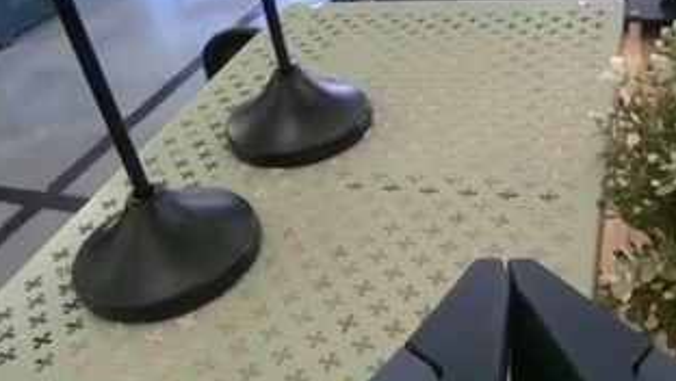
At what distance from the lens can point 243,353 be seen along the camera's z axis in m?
0.24

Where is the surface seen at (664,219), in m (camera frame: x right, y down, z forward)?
(0.116, 0.011, 0.236)

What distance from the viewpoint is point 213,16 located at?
3.37 metres

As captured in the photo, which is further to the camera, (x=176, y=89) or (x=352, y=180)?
(x=176, y=89)

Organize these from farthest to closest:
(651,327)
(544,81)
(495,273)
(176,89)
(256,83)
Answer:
1. (176,89)
2. (256,83)
3. (544,81)
4. (651,327)
5. (495,273)

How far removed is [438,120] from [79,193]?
2.19 meters

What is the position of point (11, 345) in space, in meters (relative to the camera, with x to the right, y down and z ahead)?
(-0.113, 0.055, 0.268)

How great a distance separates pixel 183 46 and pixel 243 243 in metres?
2.99

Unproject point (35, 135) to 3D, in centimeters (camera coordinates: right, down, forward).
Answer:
(-108.9, -20.5, 275.1)

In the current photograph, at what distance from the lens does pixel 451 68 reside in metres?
0.39

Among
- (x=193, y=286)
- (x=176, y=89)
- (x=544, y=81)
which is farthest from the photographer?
(x=176, y=89)

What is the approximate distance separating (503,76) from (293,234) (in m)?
0.15

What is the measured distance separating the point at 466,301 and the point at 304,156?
246 mm

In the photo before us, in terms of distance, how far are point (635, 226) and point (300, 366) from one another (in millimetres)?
131

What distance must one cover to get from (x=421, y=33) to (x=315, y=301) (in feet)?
0.74

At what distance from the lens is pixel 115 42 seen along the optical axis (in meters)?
3.32

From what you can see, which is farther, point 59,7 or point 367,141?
point 367,141

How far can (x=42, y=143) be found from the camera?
8.775ft

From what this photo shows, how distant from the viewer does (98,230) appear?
0.971 feet

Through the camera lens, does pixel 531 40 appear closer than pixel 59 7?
No

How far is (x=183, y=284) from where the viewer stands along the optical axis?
26.2 cm

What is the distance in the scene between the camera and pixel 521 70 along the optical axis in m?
0.37

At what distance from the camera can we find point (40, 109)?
2.92 metres
